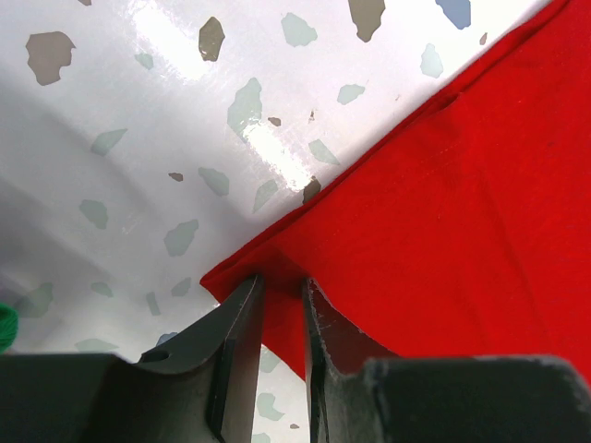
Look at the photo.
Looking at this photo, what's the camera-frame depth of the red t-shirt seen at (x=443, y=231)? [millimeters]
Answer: 169 millimeters
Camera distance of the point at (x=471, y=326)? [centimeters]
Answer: 19.5 centimeters
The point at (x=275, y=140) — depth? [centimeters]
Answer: 13.8 centimeters
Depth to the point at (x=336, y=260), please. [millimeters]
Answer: 159 millimeters
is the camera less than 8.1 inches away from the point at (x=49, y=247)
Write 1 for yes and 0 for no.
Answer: 1
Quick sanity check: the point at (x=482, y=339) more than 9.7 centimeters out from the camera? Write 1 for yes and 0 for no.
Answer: 1
